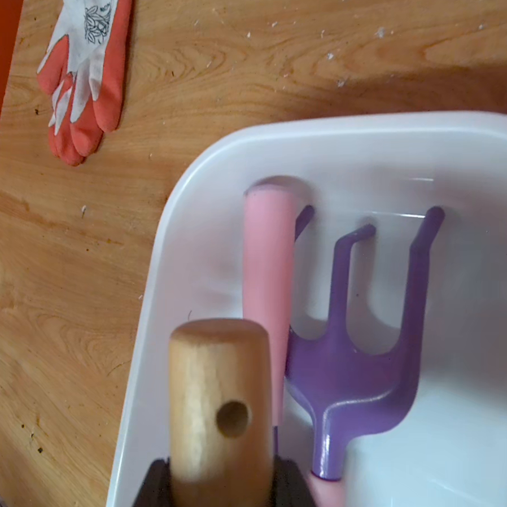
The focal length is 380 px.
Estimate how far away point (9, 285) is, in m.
0.397
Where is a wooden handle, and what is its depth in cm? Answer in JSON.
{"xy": [221, 413], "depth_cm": 7.4}
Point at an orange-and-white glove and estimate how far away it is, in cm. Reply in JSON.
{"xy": [82, 68], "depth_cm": 31.6}
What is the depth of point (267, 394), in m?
0.078
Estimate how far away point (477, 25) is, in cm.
16.7
